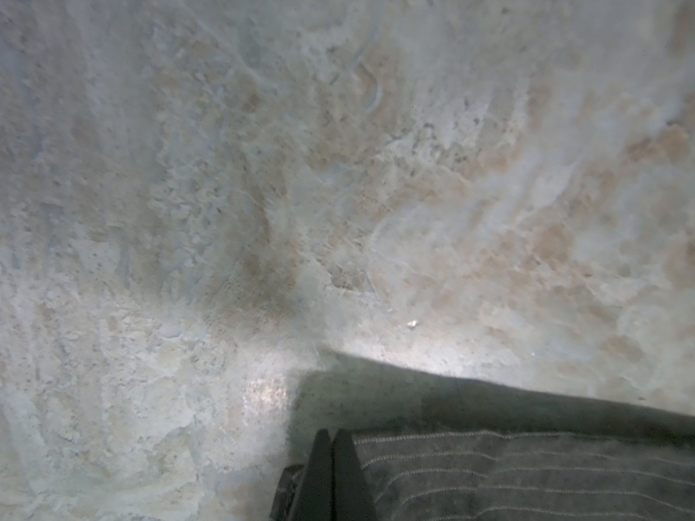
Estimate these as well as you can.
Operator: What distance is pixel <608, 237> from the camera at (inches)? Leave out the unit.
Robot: 4.1
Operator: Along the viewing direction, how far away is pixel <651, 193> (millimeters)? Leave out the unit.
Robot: 102
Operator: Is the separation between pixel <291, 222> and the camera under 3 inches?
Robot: no
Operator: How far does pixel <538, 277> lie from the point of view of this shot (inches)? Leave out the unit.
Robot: 4.2
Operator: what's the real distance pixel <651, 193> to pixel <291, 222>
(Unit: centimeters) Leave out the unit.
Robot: 11.3
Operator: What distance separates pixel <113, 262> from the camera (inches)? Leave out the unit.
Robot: 3.8
